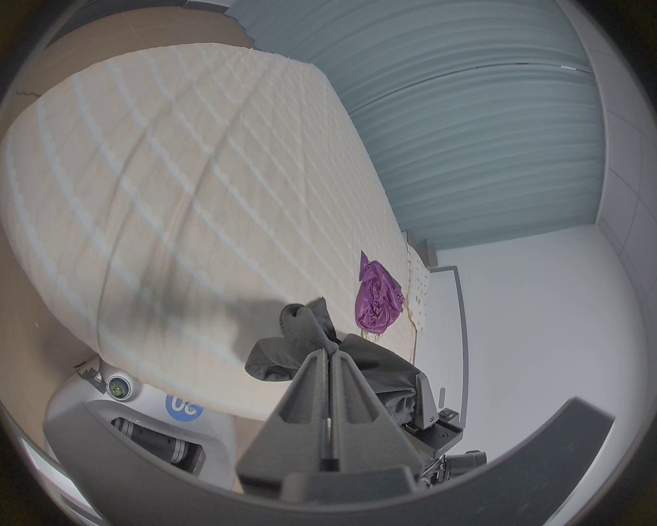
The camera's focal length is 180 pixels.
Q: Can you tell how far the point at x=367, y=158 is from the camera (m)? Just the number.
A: 1.093
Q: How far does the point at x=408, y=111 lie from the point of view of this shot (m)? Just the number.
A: 1.030
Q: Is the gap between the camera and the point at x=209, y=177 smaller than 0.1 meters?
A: Nope.
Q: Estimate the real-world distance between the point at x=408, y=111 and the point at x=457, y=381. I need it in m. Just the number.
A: 2.052
